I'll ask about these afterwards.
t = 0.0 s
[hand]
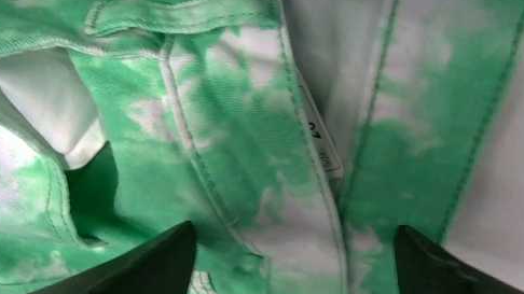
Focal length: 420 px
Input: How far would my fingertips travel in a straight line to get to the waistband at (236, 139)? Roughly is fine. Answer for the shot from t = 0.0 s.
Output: About 4 centimetres.
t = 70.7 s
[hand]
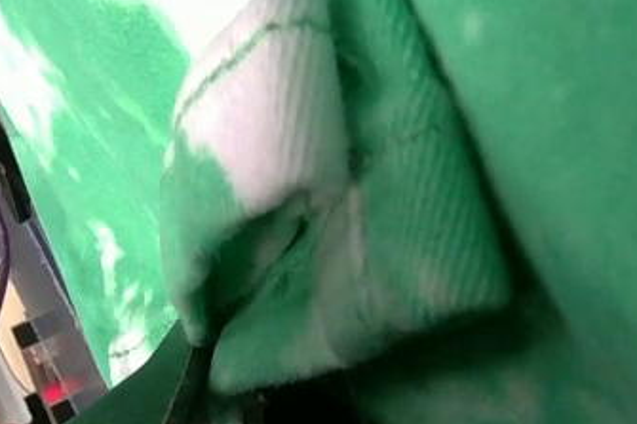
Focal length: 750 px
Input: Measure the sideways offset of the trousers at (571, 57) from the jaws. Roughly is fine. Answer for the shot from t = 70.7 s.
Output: 3 centimetres to the right.
